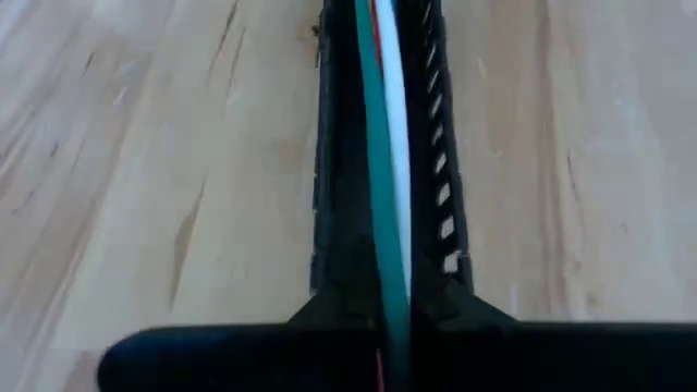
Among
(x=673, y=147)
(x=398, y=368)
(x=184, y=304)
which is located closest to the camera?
(x=398, y=368)

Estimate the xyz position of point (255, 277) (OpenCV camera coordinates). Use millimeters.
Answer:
(-39, 36, 153)

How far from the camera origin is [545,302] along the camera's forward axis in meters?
0.153

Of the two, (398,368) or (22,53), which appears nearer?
(398,368)

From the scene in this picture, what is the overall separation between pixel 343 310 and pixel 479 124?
15.3 cm

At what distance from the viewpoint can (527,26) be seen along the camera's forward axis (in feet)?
0.673

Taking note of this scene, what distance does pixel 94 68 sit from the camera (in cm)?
19.6

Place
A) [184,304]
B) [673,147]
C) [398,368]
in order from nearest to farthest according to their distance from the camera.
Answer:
[398,368] < [184,304] < [673,147]

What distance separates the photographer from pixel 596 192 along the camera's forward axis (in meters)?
0.171

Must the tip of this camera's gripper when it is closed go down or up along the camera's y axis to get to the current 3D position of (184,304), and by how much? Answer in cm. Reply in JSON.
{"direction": "down", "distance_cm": 2.8}

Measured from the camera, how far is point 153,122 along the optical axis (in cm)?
18.4

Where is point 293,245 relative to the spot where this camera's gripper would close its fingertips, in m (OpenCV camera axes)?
(-0.034, 0.004, 0.049)

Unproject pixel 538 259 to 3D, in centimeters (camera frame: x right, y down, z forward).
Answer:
(8.8, 3.0, 16.0)

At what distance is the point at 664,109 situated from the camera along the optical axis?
0.187 m

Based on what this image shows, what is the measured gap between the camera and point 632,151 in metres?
0.179

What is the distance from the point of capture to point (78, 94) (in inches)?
7.46

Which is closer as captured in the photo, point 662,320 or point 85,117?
point 662,320

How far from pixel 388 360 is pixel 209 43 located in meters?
0.202

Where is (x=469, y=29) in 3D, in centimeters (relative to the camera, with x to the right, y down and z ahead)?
(7.3, -9.7, 20.5)

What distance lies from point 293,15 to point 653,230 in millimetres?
223

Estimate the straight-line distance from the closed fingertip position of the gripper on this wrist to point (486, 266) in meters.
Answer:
0.074

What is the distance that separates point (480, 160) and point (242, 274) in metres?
0.128

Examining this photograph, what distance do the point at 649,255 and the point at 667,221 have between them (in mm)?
21

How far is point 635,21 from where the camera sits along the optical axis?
20.6cm

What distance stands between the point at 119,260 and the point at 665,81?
0.973 feet

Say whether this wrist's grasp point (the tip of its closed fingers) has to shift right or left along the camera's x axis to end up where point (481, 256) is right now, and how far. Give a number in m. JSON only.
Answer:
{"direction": "right", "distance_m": 0.052}
